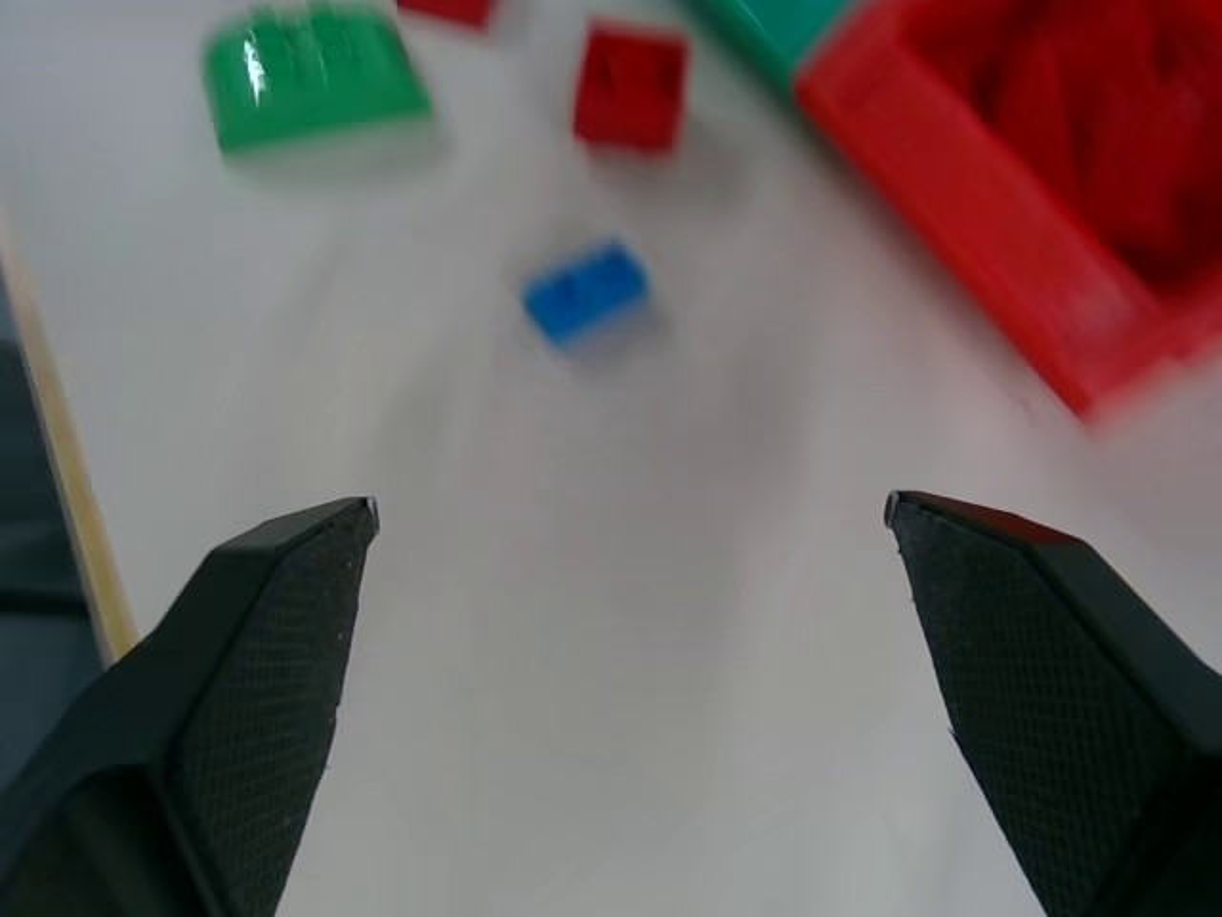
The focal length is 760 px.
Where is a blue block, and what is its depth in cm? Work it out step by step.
Pixel: (587, 291)
Opposite edges: (535, 319), (638, 268)
Apparent size = √((638 - 535)² + (319 - 268)²) = 115 px
Real size ≈ 3.3 cm
Distance from the camera = focal length × real size / apparent size = 760 × 3.3 / 115 = 21.8 cm
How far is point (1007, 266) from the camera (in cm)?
21.5
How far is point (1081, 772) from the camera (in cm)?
6.6
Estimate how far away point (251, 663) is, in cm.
6.6
